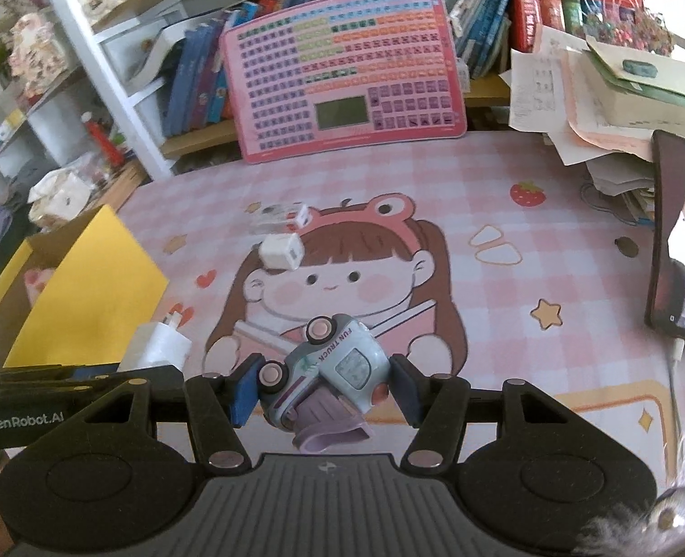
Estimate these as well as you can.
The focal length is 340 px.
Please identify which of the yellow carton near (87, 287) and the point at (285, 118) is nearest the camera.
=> The yellow carton near (87, 287).
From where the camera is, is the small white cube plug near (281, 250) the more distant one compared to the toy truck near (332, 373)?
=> Yes.
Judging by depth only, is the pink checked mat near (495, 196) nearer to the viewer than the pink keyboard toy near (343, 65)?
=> Yes.
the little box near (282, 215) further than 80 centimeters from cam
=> No.
